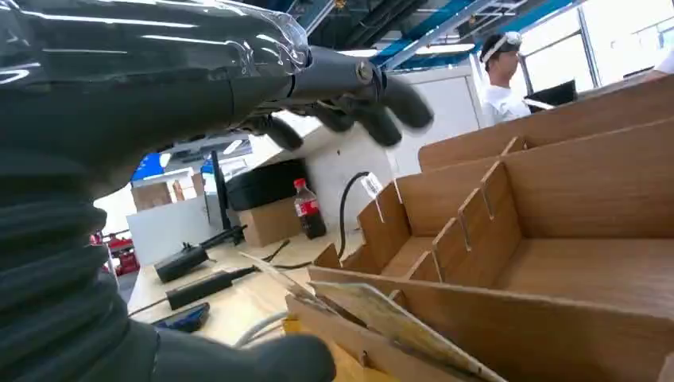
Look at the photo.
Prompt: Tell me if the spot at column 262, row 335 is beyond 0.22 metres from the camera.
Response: Yes

